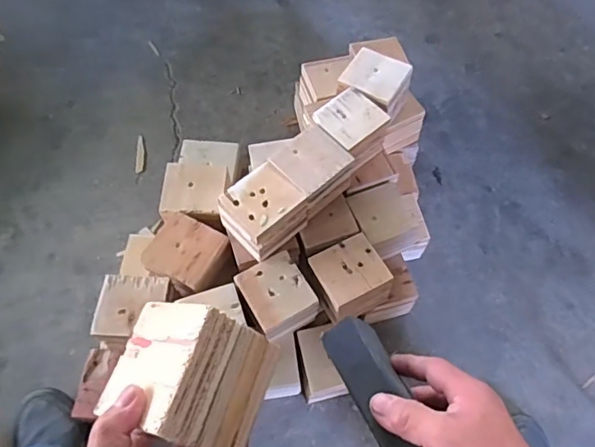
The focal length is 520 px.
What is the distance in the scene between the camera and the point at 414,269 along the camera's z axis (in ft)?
2.945

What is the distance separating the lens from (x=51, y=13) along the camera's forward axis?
1.210 meters

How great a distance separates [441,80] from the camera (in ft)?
3.677

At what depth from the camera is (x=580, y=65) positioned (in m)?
1.120

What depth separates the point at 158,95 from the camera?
1.098 metres

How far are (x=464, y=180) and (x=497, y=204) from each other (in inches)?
3.10

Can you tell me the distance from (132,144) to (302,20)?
0.486 meters

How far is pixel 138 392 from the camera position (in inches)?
14.27

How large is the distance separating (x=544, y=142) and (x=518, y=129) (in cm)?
5.9

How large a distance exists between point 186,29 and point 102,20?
0.188 meters

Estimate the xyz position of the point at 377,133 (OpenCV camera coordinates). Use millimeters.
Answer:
(120, -135, 770)

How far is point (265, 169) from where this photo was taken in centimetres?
72.0

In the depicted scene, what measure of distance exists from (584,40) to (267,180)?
0.907 meters

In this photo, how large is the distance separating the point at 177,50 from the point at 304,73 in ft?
1.265

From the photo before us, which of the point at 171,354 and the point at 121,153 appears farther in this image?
the point at 121,153

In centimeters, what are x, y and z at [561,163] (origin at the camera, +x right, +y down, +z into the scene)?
(53.1, -12.1, 100.2)

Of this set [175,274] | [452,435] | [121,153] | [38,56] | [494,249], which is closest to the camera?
[452,435]

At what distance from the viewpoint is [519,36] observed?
3.852 ft

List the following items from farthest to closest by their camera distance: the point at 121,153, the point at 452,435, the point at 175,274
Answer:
the point at 121,153 > the point at 175,274 > the point at 452,435

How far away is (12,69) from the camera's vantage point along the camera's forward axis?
1.143 m

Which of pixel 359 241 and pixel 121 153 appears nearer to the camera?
pixel 359 241

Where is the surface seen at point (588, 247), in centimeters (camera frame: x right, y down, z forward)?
(53.4, 4.5, 91.1)
